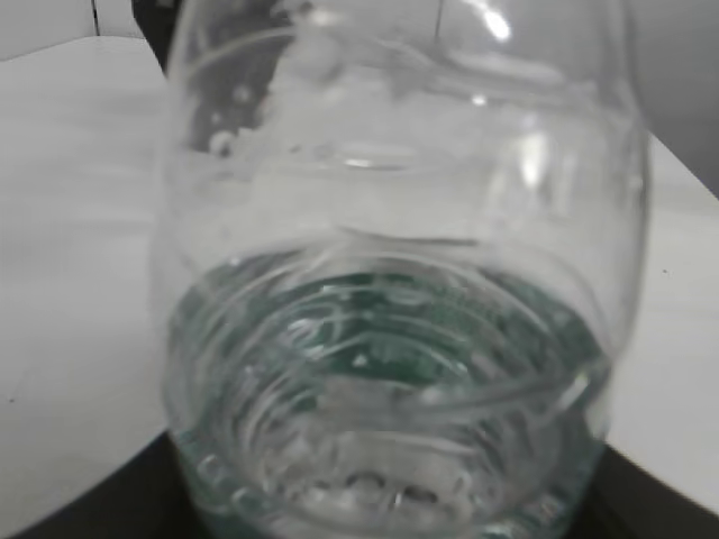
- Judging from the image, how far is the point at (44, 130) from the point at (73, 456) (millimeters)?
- About 311mm.
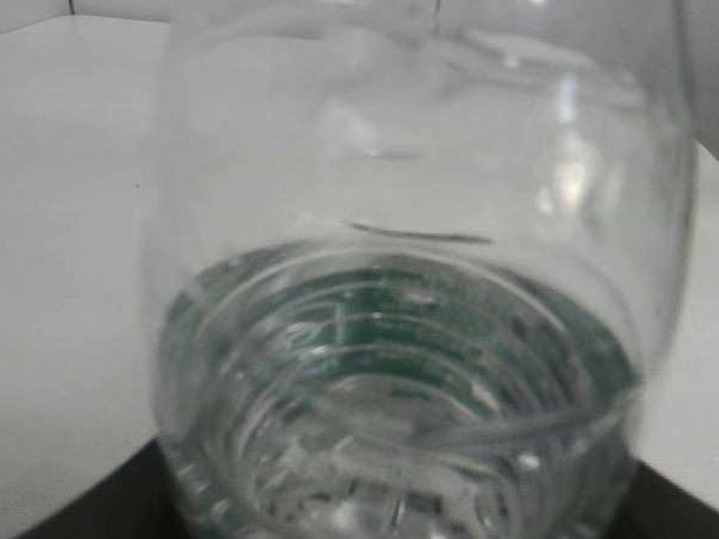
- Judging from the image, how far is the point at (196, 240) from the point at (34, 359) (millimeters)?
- About 91mm.
